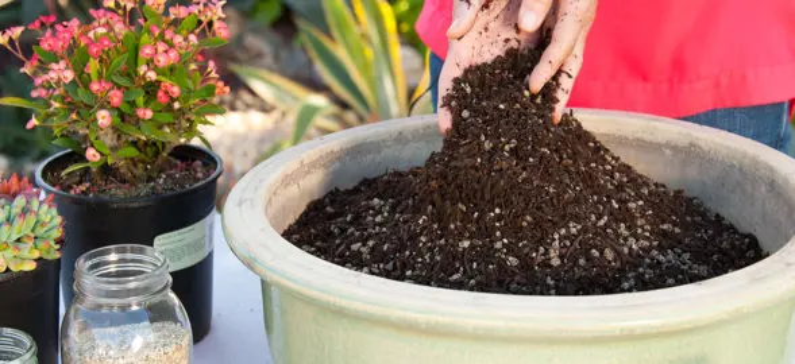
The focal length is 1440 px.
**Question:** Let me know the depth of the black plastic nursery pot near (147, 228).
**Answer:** 120.0 centimetres

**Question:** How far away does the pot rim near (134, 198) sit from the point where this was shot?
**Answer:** 118.7 centimetres

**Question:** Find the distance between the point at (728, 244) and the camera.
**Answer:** 114.6 centimetres

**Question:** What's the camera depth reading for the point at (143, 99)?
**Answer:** 121.9 centimetres

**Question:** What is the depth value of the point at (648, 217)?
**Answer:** 114.2 centimetres

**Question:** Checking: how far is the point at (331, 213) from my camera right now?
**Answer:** 120.1 centimetres

